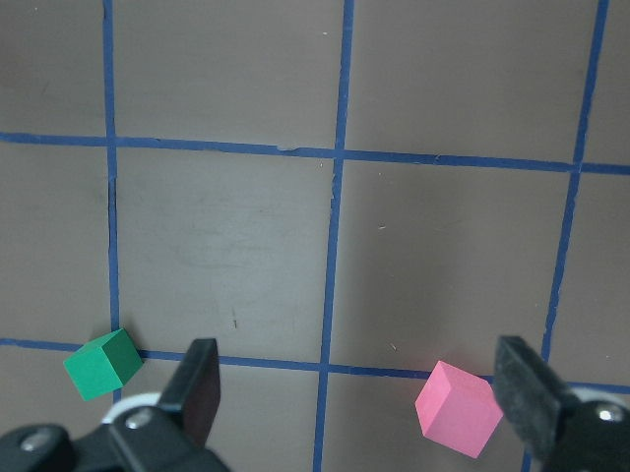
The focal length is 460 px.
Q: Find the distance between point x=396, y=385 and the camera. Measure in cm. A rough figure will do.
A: 51
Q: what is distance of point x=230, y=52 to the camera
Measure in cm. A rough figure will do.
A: 46
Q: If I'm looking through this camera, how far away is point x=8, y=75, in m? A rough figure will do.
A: 0.47
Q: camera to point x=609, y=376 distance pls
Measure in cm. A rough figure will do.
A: 50
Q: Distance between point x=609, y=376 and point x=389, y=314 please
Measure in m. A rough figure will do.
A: 0.25
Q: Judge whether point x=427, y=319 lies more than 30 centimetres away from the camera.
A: yes
